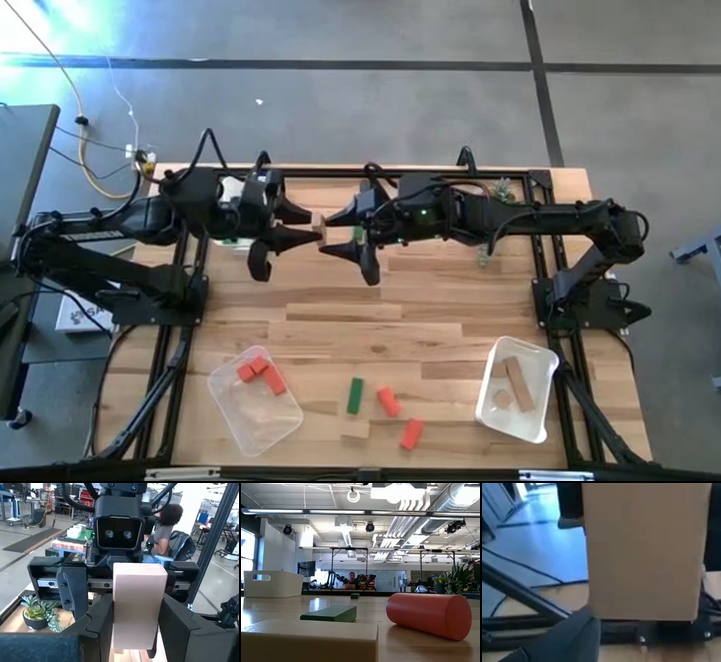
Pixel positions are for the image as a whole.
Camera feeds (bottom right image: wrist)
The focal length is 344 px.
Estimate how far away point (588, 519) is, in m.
0.085
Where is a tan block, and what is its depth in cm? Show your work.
Location: (645, 493)
Edges: (583, 495), (708, 495)
Span in pixels = 708 - 583 = 125 px
Physical span ≈ 3.0 cm
Depth = focal length × physical span / span in pixels = 344 × 3.0 / 125 = 8.3 cm
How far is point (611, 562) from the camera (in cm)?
8.9
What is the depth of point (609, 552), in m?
0.088
